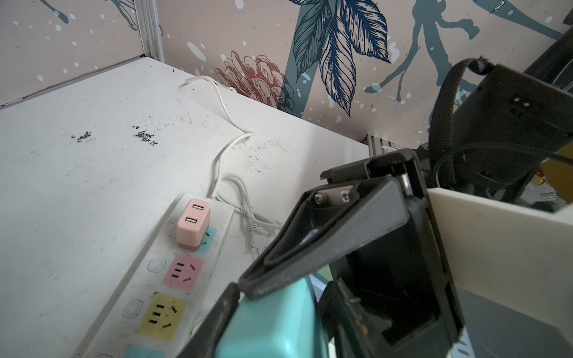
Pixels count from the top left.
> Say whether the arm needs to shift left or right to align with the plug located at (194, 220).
Left.
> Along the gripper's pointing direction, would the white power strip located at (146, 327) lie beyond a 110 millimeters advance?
No.
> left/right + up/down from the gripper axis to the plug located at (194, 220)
Left by 10.2 centimeters and down by 6.0 centimeters.
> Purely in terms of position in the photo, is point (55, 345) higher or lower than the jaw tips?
Lower.
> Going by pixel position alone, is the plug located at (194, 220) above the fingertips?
Yes.
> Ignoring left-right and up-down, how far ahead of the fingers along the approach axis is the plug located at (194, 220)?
12.4 centimeters.
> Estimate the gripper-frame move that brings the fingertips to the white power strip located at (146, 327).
Left by 13.4 centimeters, down by 12.5 centimeters and forward by 5.3 centimeters.
